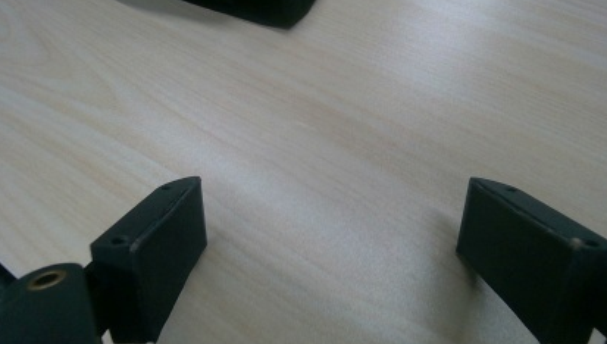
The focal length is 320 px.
At what distance from the camera does point (491, 258) appear, in cm?
7.9
How far is point (309, 127) away from point (93, 130), in cm?
8.7
Is point (315, 102) less than 27 cm out from the lens? Yes or no?
Yes
I'd like the distance from the camera to point (285, 171). Answer in cm.
12.0
I need to know if point (113, 140) is closer than 10 cm to the camera. Yes or no?
No
I'd like the distance from the camera to point (309, 127). Answer in cm.
12.9
What's the depth of point (27, 80) in this frame, in cm?
14.0
